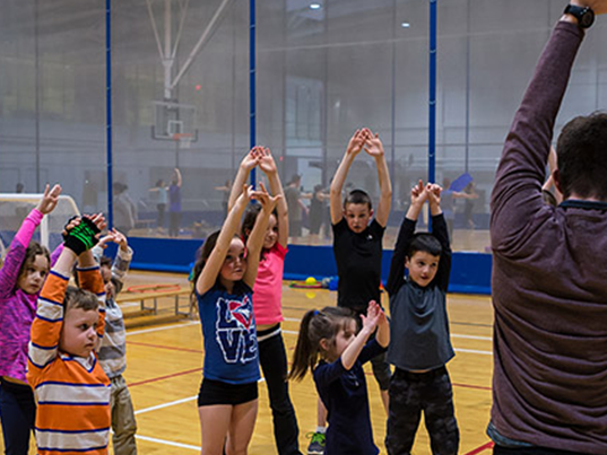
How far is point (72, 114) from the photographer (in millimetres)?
15821

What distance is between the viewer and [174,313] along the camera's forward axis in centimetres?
985

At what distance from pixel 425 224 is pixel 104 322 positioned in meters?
8.70

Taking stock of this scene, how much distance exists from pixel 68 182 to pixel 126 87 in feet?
7.20

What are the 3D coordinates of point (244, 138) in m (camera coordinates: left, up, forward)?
(0.97, 1.47, 13.95)

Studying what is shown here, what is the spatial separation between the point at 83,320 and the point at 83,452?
47 centimetres

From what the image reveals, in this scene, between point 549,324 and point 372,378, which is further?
point 372,378

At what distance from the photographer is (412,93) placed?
12.7 meters

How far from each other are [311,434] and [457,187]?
7.80m

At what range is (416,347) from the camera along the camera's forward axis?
3.71m

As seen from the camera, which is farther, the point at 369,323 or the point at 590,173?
the point at 369,323

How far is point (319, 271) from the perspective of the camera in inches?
492

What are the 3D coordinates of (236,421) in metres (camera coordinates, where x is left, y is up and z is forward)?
(0.28, -0.81, 3.52)

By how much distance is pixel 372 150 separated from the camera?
4.25m

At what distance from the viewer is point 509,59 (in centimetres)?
1224

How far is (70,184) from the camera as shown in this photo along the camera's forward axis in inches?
622

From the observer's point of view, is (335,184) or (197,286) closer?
(197,286)

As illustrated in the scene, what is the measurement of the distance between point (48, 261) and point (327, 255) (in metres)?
8.74

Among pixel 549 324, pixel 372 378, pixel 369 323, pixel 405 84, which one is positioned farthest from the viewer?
pixel 405 84

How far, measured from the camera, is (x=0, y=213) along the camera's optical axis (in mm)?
12509

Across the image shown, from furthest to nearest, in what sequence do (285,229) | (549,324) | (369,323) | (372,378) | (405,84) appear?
(405,84) → (372,378) → (285,229) → (369,323) → (549,324)

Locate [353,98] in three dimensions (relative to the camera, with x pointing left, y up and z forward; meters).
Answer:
(-0.79, 2.03, 13.34)

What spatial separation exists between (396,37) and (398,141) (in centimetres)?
159
